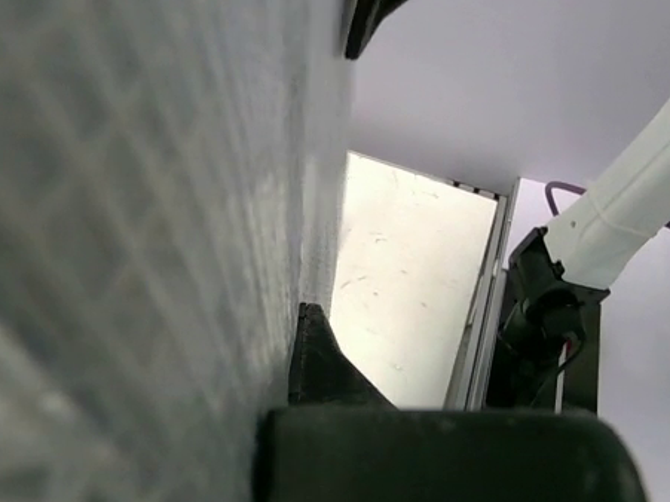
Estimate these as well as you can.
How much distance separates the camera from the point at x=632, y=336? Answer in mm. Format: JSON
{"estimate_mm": 675}
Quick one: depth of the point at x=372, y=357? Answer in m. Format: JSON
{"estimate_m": 0.61}
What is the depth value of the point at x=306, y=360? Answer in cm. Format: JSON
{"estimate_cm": 10}
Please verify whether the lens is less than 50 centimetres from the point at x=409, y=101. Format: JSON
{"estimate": false}
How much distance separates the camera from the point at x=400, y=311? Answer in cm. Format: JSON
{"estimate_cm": 66}
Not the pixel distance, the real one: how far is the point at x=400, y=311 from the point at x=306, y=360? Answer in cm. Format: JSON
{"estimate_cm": 56}
